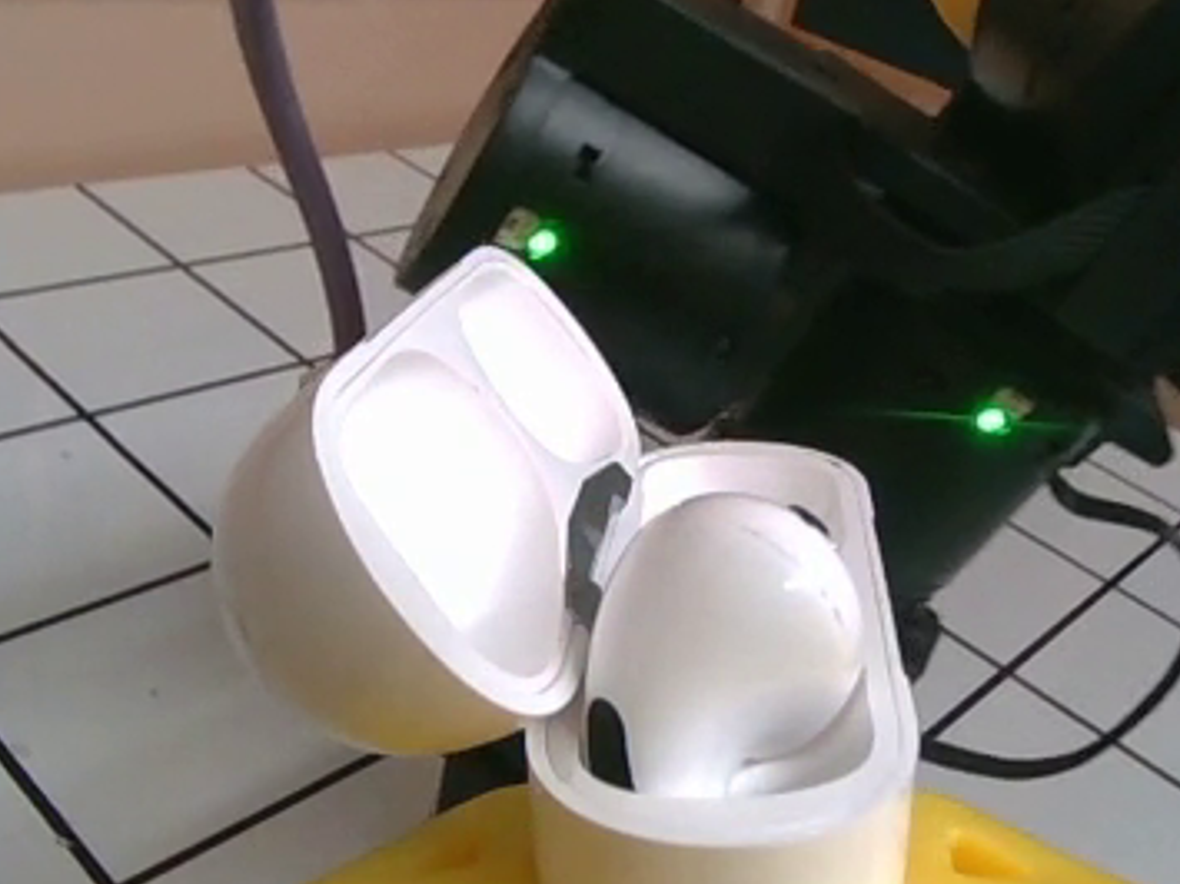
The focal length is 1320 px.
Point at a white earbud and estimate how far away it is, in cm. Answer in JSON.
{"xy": [719, 669], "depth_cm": 6.8}
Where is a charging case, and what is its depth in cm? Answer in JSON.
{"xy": [423, 530], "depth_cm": 6.7}
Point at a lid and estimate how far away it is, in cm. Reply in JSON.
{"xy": [476, 437], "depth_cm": 7.6}
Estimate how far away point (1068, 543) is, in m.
0.588
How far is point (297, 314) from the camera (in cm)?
60.5
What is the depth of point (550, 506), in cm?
8.1
